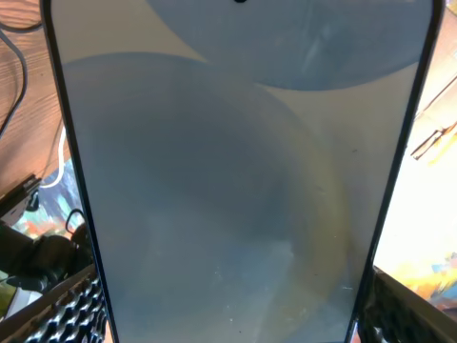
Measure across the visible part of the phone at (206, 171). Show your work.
Actual span ≈ 7.3 cm
Opposite edges: (76, 171), (397, 171)
Apparent span = 397 - 76 = 321 px
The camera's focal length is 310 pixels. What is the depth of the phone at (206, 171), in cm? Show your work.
Distance = focal length × actual span / apparent span = 310 × 7.3 / 321 = 7.0 cm
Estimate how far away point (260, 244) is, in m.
0.078
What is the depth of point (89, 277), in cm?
8.1
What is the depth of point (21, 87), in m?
0.395
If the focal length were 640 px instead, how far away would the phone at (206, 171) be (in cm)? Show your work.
Distance = focal length × actual span / apparent span = 640 × 7.3 / 321 = 14.6 cm
